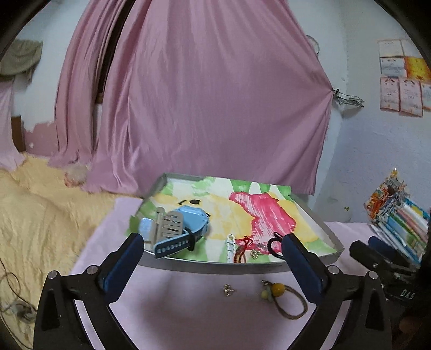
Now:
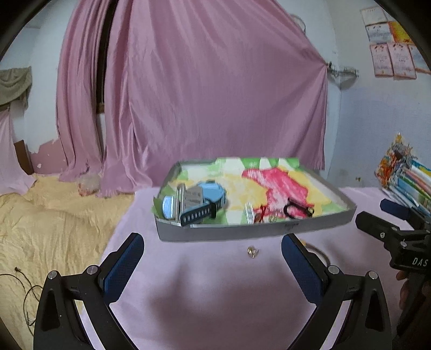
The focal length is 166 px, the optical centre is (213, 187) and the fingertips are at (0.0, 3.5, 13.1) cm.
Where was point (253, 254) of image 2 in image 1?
[228, 293]
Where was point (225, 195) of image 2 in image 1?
[207, 223]
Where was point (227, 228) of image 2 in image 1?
[203, 264]
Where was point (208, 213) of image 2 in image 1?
[185, 245]
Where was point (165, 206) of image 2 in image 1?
[141, 227]
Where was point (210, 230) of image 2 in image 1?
[186, 263]
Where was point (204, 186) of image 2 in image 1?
[186, 210]
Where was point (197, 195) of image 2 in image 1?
[177, 223]
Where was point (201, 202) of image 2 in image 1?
[180, 231]
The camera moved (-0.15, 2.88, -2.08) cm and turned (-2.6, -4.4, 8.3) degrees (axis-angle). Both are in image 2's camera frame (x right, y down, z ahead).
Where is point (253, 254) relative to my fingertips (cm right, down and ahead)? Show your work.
Same point in image 1: (228, 293)
Lens distortion: too large to triangulate
Depth ≈ 19.4 cm
Right of the camera ≈ 5.1 cm
Down from the camera ≈ 8.5 cm
Offset = (right, down, depth) - fingertips = (5.1, 8.5, 19.4) - (0.0, 3.5, 13.1) = (5.1, 5.0, 6.3) cm
If I closed now, would that point be between the fingertips? no
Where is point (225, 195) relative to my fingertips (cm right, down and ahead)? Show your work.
Same point in image 1: (207, 223)
Lens distortion: small
Without the rotation = (207, 223) rotated by (2.6, 4.4, -8.3) degrees = (224, 215)
Disparity in y = 215 - 195 = 20 px
Pixels from centre = 215 - 187 = 28 px
Depth = (focal length * move down - pixels from centre * move ahead) / disparity = (166 * 2.88 - 28 * (-2.08)) / 20 = (478.08 - (-58.24)) / 20 = 536.32 / 20 = 26.8 cm
Right of the camera = (x - centre x) * depth / focal length = (225 - 213) * 26.8 / 166 = 1.9 cm
Down from the camera = (y - centre y) * depth / focal length = (195 - 187) * 26.8 / 166 = 1.3 cm
Offset = (right, down, depth) - fingertips = (1.9, 1.3, 26.8) - (0.0, 3.5, 13.1) = (1.9, -2.2, 13.7) cm
If I closed now, would that point be between the fingertips? no
